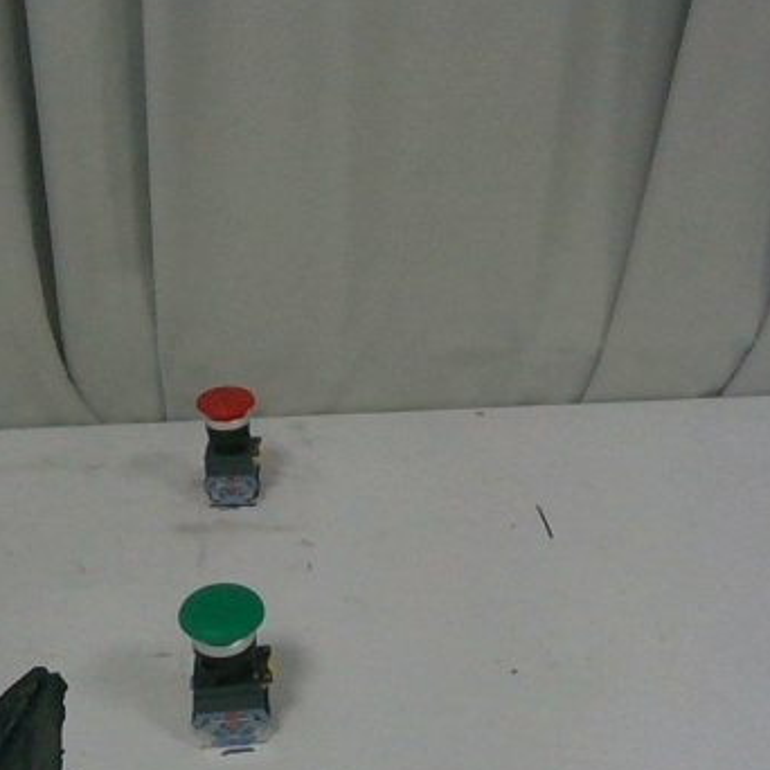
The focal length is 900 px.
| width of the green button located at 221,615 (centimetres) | 3.8 |
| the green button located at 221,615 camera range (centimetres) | 39.9 |
